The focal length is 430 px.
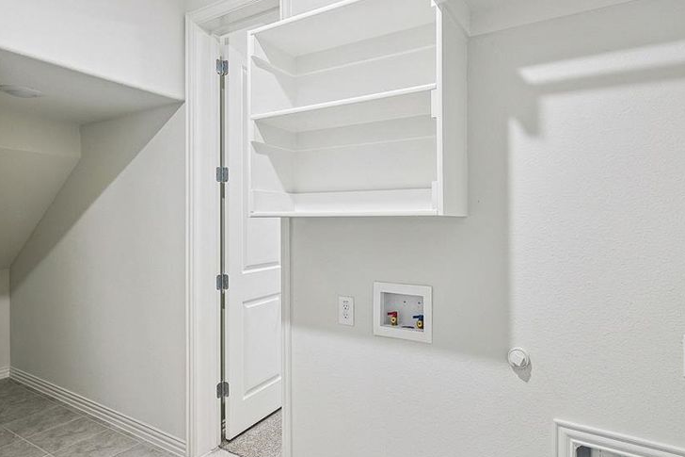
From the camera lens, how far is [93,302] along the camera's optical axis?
9.25 ft

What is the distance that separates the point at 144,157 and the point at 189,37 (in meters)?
0.72

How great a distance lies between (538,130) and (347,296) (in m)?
0.93

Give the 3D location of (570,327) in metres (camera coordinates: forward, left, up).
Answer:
(1.28, -0.70, -0.30)

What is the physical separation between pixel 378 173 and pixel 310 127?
0.34 meters

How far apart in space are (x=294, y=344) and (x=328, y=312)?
241mm

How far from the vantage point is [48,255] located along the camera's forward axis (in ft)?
10.3

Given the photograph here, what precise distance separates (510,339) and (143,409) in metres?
2.17

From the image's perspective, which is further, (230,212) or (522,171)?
(230,212)

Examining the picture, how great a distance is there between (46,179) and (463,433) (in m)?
3.01

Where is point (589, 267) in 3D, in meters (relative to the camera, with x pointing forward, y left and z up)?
(1.25, -0.74, -0.12)

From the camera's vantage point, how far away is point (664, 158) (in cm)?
114

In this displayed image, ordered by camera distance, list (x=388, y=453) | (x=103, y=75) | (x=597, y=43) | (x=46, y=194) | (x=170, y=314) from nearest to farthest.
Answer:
1. (x=597, y=43)
2. (x=388, y=453)
3. (x=103, y=75)
4. (x=170, y=314)
5. (x=46, y=194)

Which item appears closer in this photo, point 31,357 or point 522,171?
point 522,171

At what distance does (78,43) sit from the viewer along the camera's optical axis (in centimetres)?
186

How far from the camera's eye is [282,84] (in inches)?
67.6

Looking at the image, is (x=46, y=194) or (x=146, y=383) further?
(x=46, y=194)

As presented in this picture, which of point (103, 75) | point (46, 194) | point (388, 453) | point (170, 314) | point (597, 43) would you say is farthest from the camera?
point (46, 194)

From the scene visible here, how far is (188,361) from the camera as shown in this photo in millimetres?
2299

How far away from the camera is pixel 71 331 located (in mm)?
2993

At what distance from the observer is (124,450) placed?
242cm

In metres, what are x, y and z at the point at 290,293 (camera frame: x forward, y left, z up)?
(1.87, 0.23, -0.28)

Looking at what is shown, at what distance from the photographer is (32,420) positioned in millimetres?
2810
